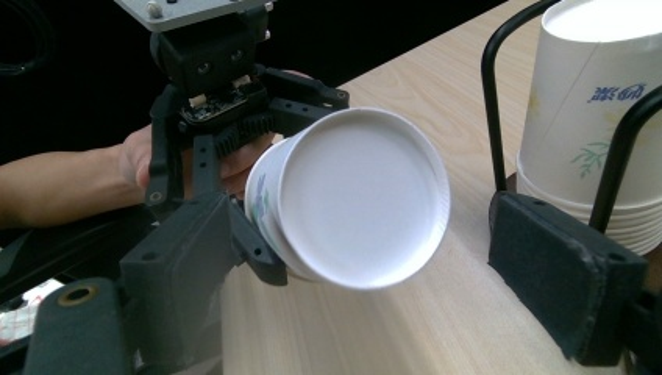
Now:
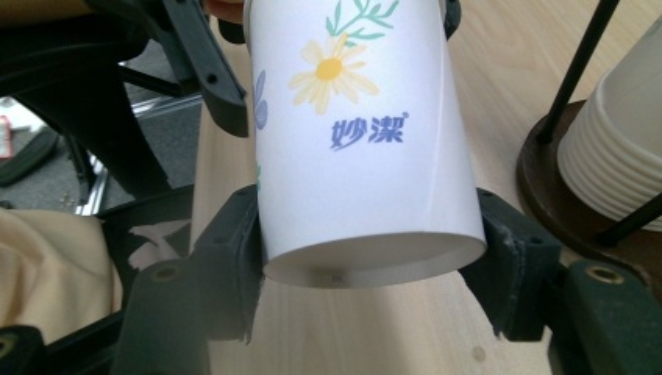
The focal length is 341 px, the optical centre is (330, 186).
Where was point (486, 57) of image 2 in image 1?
[441, 150]
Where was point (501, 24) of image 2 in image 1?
[447, 123]
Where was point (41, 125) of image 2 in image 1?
hidden
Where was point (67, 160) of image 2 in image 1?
hidden
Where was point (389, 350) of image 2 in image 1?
out of view
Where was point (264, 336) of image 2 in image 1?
out of view
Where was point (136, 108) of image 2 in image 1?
hidden
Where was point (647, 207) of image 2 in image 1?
hidden
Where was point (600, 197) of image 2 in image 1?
hidden
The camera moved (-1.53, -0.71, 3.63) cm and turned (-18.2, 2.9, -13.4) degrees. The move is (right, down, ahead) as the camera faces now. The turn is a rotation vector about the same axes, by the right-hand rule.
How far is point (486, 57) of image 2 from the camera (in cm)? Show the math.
Same point in image 1: (441, 150)
Lens distortion: small
With the camera's turn undone = (441, 150) rotated by (18.2, -2.9, 13.4) degrees = (449, 63)
Parallax in x = 449 - 486 = -37 px
Pixels from centre = 449 - 330 = 119 px
Depth = (focal length * move right - pixels from centre * move ahead) / parallax = (341 * (-1.53) - 119 * 3.63) / (-37) = (-521.73 - 431.97) / (-37) = -953.7 / (-37) = 25.8 cm
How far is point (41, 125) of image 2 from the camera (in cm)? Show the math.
Same point in image 1: hidden, so can't triangulate
Depth: about 135.2 cm
